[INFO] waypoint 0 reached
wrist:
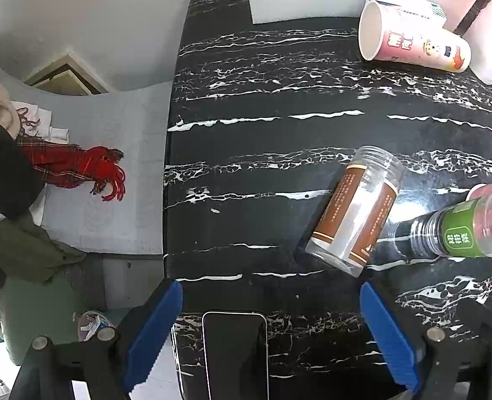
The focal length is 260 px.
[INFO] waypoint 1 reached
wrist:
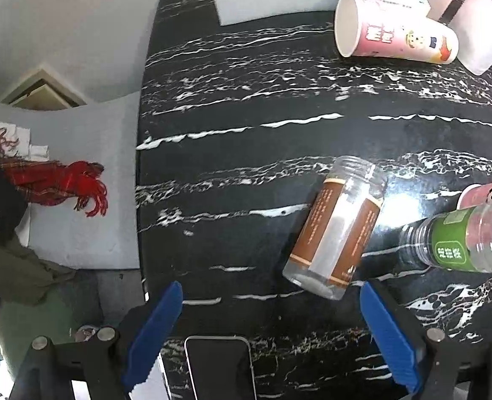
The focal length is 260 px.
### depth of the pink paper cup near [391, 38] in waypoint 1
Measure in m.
It's 0.229 metres away.

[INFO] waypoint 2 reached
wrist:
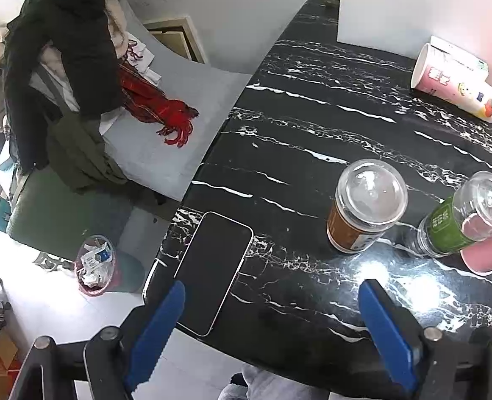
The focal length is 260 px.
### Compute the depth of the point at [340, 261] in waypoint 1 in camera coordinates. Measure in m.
0.199 metres from the camera.

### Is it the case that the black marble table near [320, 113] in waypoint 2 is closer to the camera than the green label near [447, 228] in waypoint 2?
No.

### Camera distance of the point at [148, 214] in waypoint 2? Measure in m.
The depth is 1.262 metres.

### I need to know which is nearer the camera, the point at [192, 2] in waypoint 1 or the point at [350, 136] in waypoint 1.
the point at [350, 136] in waypoint 1

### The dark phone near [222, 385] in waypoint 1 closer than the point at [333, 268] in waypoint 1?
No.

